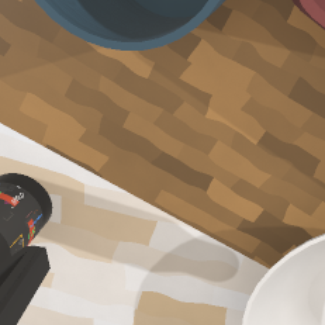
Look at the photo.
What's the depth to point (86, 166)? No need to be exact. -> 30cm.
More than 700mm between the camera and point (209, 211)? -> No.
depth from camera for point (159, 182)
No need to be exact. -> 30cm.
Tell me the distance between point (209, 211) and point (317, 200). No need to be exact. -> 8cm.
